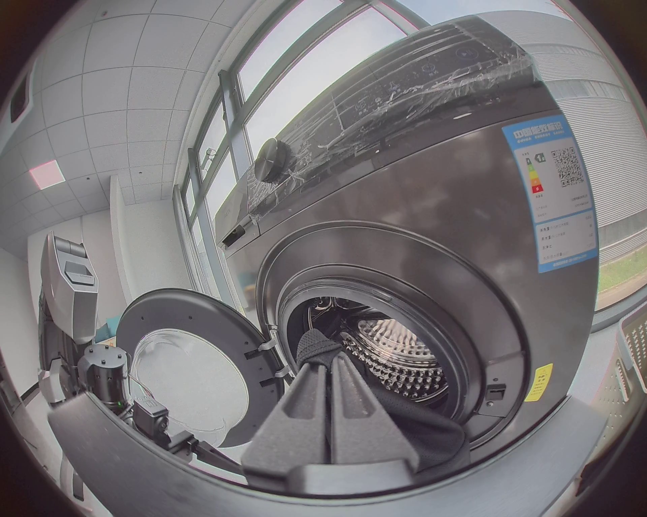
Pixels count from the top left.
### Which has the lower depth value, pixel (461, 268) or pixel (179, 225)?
pixel (461, 268)

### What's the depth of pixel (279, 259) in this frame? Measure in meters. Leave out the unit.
0.264

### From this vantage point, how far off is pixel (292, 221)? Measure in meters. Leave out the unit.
0.218

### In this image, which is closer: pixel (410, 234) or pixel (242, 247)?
pixel (410, 234)

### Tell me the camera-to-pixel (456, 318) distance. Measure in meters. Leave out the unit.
0.133

